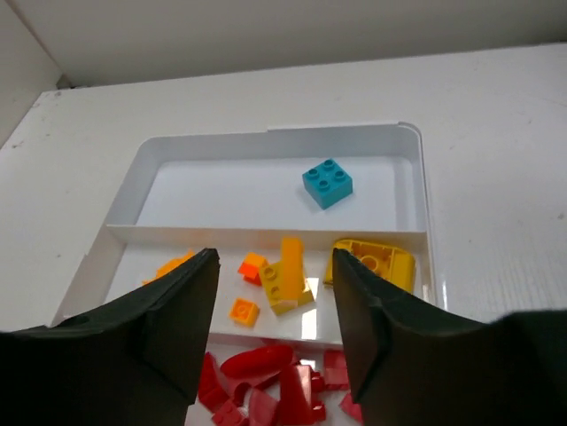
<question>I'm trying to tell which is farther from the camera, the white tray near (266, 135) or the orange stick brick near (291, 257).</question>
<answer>The white tray.</answer>
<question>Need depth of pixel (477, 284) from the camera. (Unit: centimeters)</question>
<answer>25 centimeters.</answer>
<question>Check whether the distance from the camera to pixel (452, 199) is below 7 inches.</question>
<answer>No.</answer>
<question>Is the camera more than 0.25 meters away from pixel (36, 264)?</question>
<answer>Yes.</answer>
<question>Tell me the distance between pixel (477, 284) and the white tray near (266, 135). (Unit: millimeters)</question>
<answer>212 millimeters.</answer>
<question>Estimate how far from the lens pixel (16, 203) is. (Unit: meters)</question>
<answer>0.38 meters.</answer>
